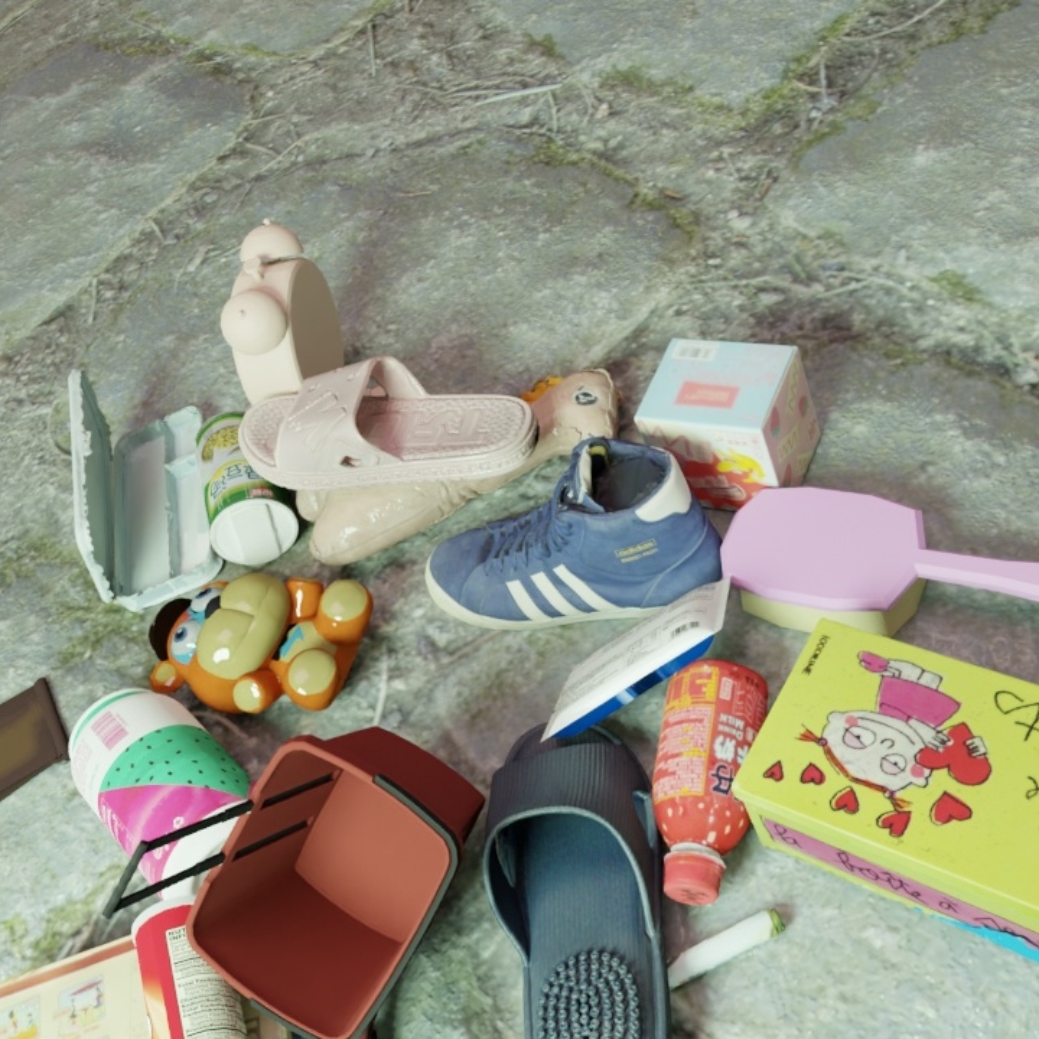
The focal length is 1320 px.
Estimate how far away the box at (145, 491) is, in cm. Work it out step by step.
Opposite edges: (81, 370), (113, 602)
Physical size ≈ 19.4 cm
Size in pixels = √((113 - 81)² + (602 - 370)²) = 234 px
Distance from the camera = focal length × physical size / size in pixels = 1320 × 19.4 / 234 = 109.4 cm
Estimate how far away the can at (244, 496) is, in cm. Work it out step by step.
Opposite edges: (199, 431), (273, 561)
Physical size ≈ 11.9 cm
Size in pixels = √((273 - 199)² + (561 - 431)²) = 150 px
Distance from the camera = focal length × physical size / size in pixels = 1320 × 11.9 / 150 = 104.7 cm
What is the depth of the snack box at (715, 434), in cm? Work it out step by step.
Opposite edges: (633, 422), (819, 422)
Physical size ≈ 12.8 cm
Size in pixels = 819 - 633 = 186 px
Distance from the camera = focal length × physical size / size in pixels = 1320 × 12.8 / 186 = 90.8 cm
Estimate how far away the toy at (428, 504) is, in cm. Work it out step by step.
Opposite edges: (309, 536), (619, 394)
Physical size ≈ 26.3 cm
Size in pixels = √((619 - 309)² + (536 - 394)²) = 341 px
Distance from the camera = focal length × physical size / size in pixels = 1320 × 26.3 / 341 = 101.8 cm
